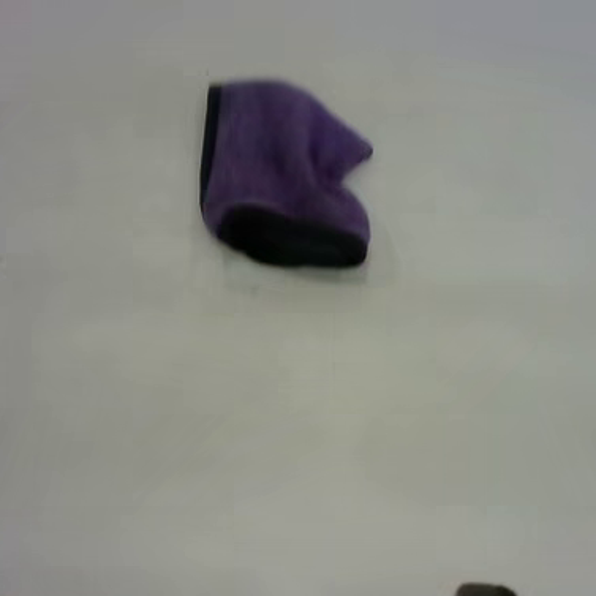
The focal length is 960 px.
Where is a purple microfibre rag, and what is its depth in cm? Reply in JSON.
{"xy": [277, 154], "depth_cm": 56.8}
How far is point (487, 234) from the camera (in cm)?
56.3
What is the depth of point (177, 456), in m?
0.497
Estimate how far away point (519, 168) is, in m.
0.584
